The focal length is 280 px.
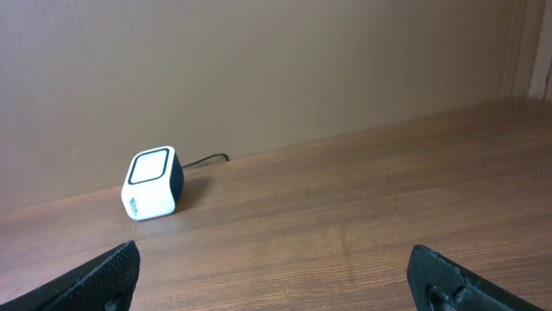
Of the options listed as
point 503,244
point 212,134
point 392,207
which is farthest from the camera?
point 212,134

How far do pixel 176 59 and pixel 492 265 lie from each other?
571 mm

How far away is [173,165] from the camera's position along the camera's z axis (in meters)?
0.52

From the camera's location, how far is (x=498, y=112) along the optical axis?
1.842 ft

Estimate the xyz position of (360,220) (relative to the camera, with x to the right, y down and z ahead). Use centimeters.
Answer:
(11.5, 8.8, 37.2)

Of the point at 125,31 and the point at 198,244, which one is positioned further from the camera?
the point at 125,31

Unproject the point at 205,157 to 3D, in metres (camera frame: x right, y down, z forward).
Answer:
(-0.155, 0.007, 0.642)

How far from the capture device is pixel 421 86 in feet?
1.93

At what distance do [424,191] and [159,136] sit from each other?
0.52m

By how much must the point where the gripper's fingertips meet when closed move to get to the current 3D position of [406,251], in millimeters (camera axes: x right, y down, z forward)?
(149, 74, 216)

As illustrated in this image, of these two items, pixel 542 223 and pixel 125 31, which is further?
pixel 125 31

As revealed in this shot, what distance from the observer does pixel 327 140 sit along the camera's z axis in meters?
0.62

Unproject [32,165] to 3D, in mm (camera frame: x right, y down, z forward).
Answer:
(-554, 25, 636)

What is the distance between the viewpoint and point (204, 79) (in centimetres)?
56.5

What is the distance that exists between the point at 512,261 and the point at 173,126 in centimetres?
58.6

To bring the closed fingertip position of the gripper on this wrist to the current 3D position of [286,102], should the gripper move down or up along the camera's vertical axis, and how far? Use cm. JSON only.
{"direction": "up", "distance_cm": 14.5}

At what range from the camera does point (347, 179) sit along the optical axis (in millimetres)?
469

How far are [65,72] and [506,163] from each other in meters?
0.79

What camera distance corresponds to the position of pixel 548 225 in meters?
0.30

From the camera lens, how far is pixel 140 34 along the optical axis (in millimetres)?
524

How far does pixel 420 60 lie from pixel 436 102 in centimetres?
10.2

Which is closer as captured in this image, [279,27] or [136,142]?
[279,27]

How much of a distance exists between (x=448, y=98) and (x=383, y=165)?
26.3cm

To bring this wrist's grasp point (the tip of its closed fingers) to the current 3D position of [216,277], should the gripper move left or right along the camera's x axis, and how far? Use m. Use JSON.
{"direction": "left", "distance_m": 0.070}

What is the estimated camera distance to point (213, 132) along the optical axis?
24.27 inches

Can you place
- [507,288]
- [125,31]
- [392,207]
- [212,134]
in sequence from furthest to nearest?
1. [212,134]
2. [125,31]
3. [392,207]
4. [507,288]

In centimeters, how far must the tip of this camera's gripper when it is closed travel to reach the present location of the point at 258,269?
26.4
